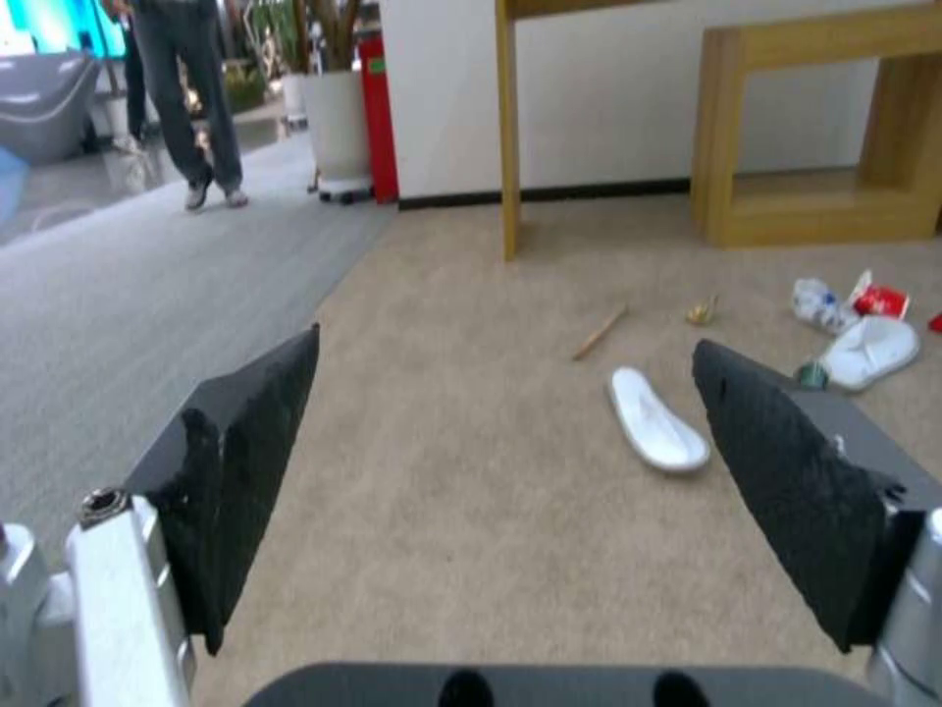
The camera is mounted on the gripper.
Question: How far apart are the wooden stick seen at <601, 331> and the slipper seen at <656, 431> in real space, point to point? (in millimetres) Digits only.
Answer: 345

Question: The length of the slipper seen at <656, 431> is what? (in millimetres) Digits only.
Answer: 226

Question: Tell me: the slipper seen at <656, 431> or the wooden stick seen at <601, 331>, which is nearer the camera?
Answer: slipper

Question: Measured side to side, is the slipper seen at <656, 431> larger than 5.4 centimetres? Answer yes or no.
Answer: yes

